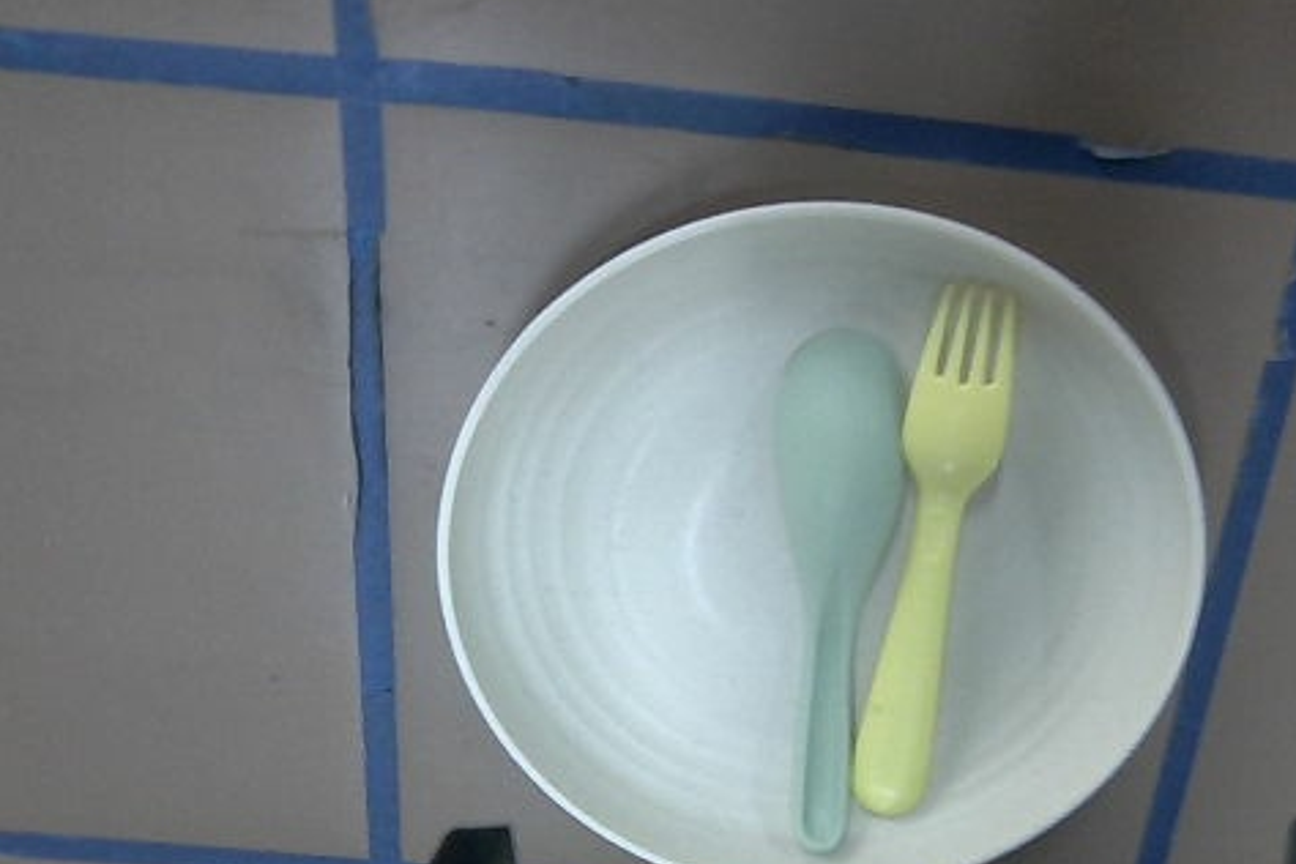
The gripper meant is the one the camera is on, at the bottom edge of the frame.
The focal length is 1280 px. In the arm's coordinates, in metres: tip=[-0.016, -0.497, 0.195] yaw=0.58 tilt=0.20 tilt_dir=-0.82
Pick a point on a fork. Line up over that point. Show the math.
Fork: pixel (958, 408)
Spot straight below the gripper: (839, 412)
Gap right in the picture ≈ 0.029 m
Gap up in the picture ≈ 0.001 m
Picture right, in the arm's axes = (cos(yaw), sin(yaw)) = (cos(0.58), sin(0.58)) = (0.836, 0.548)
Picture up, in the arm's axes = (-sin(yaw), cos(yaw)) = (-0.548, 0.836)
Move = gap right · picture right + gap up · picture up = 0.029 · (0.836, 0.548) + 0.001 · (-0.548, 0.836) = (0.024, 0.017) m
New position = tip + move = (-0.016, -0.497) + (0.024, 0.017) = (0.008, -0.480) m
Length of the move = √(0.024² + 0.017²) = 0.029 m
Lined up to begin with (within 0.02 m)? 0.029 ≥ 0.02, so no
